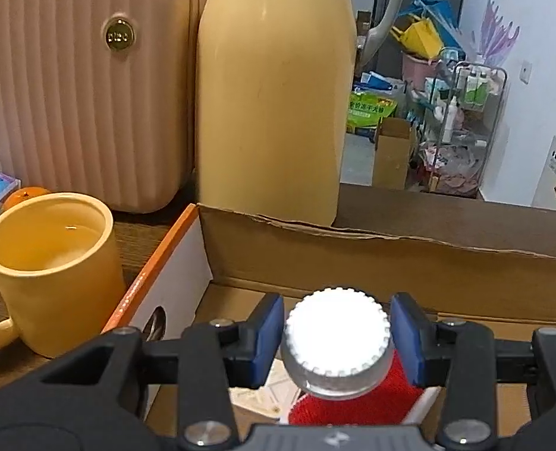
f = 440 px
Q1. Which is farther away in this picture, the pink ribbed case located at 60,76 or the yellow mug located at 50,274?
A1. the pink ribbed case

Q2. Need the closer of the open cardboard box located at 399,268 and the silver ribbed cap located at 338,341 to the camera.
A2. the silver ribbed cap

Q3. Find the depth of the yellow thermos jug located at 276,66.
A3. 0.322 m

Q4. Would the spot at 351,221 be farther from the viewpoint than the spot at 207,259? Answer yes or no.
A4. yes

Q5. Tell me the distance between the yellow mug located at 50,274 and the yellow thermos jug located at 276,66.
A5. 0.217 m

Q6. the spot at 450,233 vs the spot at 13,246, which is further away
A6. the spot at 450,233

